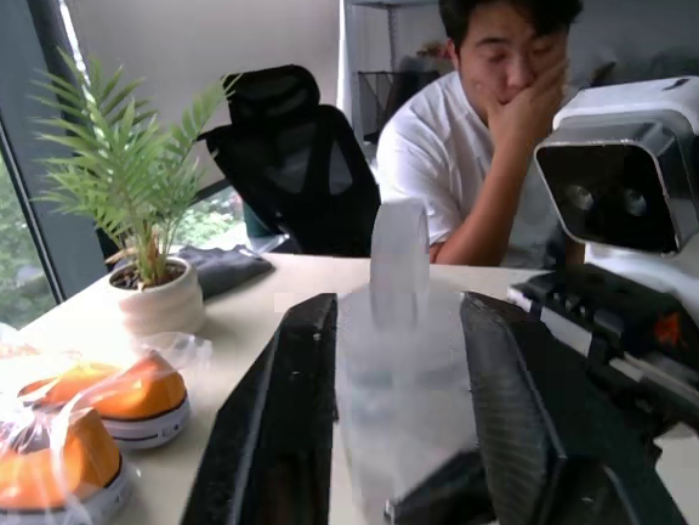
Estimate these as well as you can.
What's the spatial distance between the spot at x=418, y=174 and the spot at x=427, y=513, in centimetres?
79.0

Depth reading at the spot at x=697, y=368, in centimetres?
14.2

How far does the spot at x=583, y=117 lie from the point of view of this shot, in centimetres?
14.9

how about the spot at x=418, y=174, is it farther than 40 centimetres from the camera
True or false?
true

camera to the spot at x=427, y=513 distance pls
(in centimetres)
10.4

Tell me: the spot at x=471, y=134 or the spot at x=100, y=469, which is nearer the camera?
spot at x=100, y=469

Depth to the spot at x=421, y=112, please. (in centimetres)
87.9

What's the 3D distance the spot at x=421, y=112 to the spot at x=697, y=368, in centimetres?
79.8

